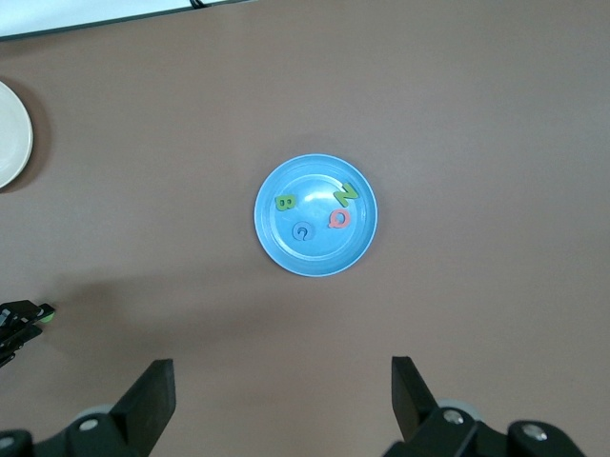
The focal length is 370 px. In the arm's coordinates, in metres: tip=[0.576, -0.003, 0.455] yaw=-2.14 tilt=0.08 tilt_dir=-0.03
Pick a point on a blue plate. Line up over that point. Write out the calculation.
Blue plate: pixel (315, 258)
Where the gripper would land: (309, 252)
Error right in the picture ≈ 0.010 m
Error up in the picture ≈ -0.009 m
Picture right, in the arm's axes = (cos(yaw), sin(yaw)) = (cos(-2.14), sin(-2.14)) = (-0.539, -0.842)
Picture up, in the arm's axes = (-sin(yaw), cos(yaw)) = (0.842, -0.539)
Move = error right × picture right + error up × picture up = 0.010 × (-0.539, -0.842) + (-0.009) × (0.842, -0.539) = (-0.013, -0.004) m
Goal = tip + move = (0.576, -0.003) + (-0.013, -0.004) = (0.563, -0.007) m
Distance to move = √((-0.013)² + (-0.004)²) = 0.014 m
Lined up before the move (within 0.02 m)? 0.014 < 0.02, so yes
